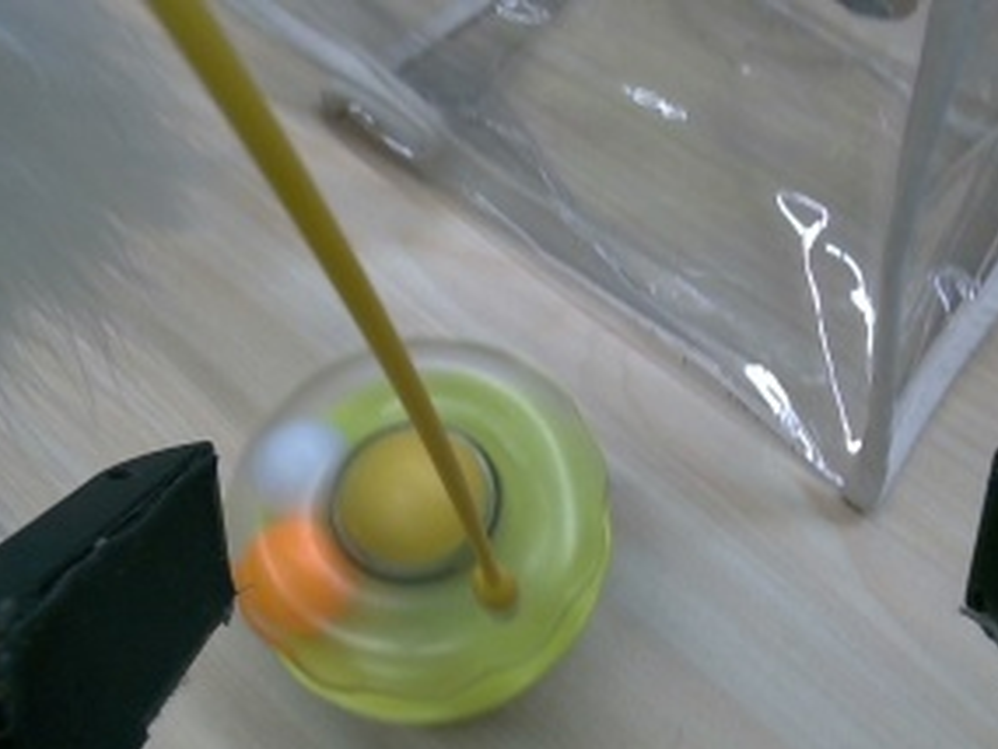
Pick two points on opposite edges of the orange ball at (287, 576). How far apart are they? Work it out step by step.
True size ≈ 2.4 cm
Edge pixels: (260, 535), (321, 625)
Apparent size = √((321 − 260)² + (625 − 535)²) = 109 px
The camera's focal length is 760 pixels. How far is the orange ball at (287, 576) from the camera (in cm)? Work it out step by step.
Depth = focal length × true size / apparent size = 760 × 2.4 / 109 = 16.7 cm
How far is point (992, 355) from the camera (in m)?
0.27
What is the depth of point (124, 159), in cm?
27.6
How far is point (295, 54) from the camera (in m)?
0.31
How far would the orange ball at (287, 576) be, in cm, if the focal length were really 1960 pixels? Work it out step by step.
Depth = focal length × true size / apparent size = 1960 × 2.4 / 109 = 43.2 cm
